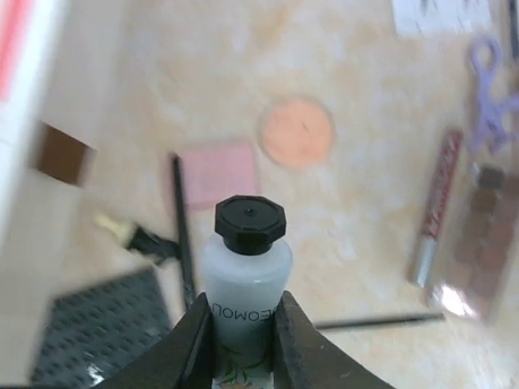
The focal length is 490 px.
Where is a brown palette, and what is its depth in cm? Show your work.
Pixel: (467, 290)
Edge pixels: (457, 314), (510, 175)
Size in the image = √((510 - 457)² + (314 - 175)²) = 149 px
Physical size ≈ 12.3 cm
Distance from the camera = focal length · physical size / size in the image = 490 · 12.3 / 149 = 40.4 cm
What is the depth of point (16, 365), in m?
0.243
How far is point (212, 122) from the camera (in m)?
0.421
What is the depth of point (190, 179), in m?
0.412
